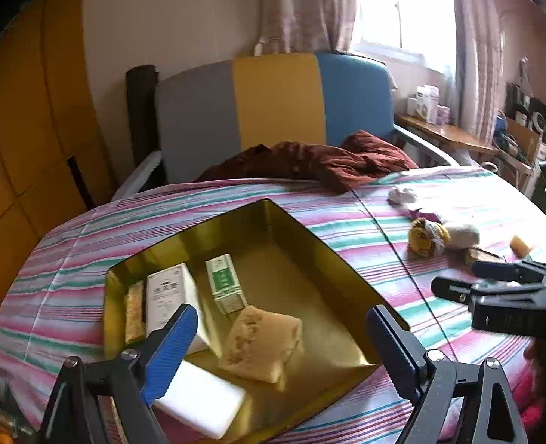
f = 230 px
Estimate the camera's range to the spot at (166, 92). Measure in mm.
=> 852 mm
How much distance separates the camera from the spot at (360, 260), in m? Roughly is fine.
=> 0.30 m
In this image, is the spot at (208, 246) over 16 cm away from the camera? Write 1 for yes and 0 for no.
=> 1
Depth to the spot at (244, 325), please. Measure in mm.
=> 203 mm
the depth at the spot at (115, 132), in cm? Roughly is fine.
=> 109 cm
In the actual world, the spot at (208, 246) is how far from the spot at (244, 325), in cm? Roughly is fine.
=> 17 cm
